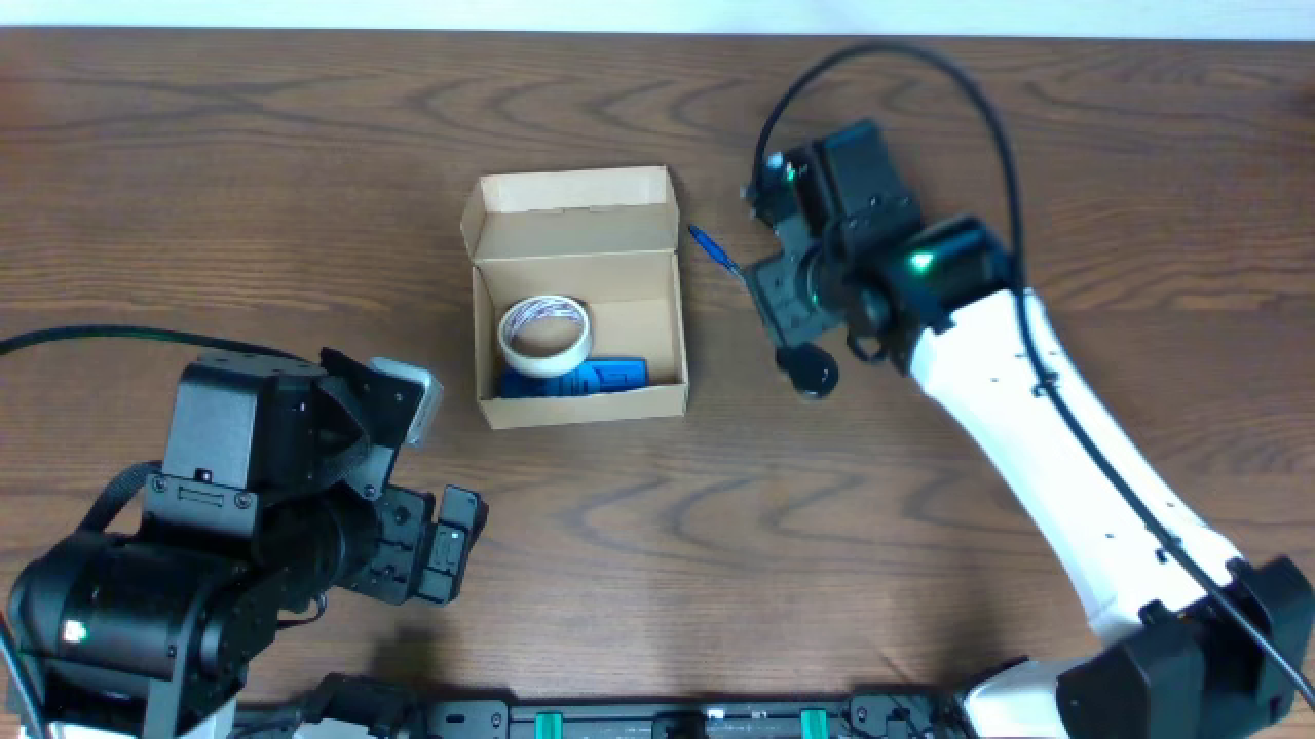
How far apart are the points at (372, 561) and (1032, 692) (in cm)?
40.6
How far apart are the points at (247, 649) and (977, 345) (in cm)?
37.3
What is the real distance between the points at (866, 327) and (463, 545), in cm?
26.0
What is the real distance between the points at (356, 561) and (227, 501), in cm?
11.3
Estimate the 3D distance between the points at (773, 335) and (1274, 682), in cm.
38.6
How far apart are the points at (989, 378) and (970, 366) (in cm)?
1.1
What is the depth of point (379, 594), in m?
0.525
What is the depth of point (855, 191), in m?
0.560
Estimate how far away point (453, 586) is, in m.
0.536
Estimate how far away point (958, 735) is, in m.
0.701
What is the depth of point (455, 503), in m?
0.541
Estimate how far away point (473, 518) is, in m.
0.538
